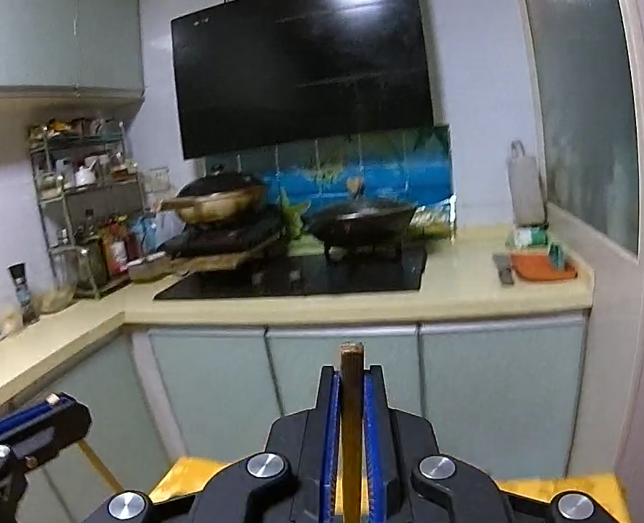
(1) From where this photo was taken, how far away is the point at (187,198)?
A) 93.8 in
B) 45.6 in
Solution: B
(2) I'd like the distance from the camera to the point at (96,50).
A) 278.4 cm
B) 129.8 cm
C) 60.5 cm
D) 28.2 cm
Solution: B
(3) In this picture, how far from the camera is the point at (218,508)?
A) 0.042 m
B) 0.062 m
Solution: B
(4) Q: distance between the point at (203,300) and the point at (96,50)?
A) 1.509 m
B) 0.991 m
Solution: B
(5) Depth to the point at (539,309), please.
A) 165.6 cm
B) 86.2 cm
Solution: B
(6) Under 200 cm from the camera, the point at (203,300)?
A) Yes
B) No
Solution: A
